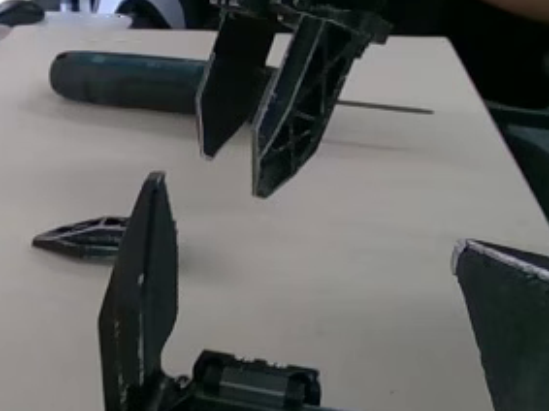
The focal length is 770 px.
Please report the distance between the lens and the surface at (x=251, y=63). Approximately 35.0 centimetres
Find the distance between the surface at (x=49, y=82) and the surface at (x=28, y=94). Approximately 2.6 centimetres
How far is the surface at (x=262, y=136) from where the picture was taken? Approximately 30.0 centimetres
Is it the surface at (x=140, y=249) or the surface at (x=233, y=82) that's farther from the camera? The surface at (x=233, y=82)
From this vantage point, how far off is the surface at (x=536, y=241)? Approximately 42.1 centimetres
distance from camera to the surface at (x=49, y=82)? Approximately 58.7 centimetres
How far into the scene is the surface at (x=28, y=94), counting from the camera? Approximately 56.6 centimetres
